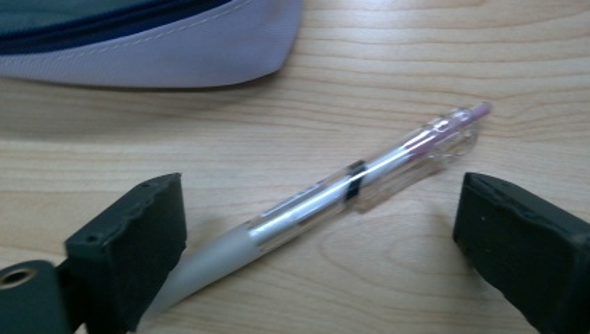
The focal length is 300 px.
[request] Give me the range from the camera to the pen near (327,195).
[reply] 9.7 cm from the camera.
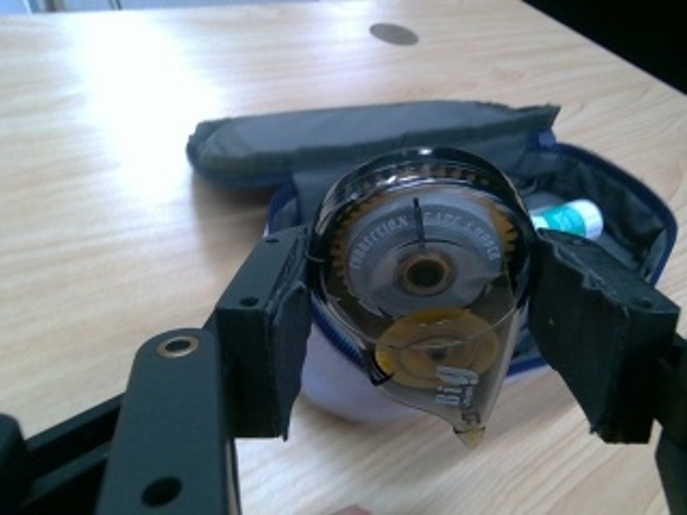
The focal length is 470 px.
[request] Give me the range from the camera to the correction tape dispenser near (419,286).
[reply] 9.8 cm from the camera.
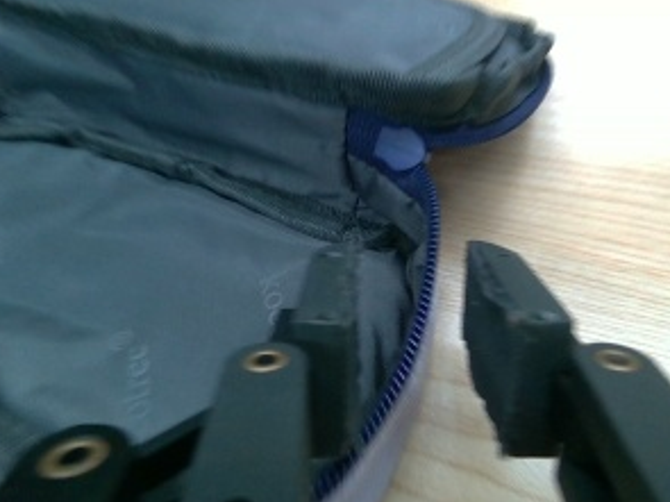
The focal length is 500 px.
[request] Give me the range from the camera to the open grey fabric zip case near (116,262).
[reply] 15.9 cm from the camera.
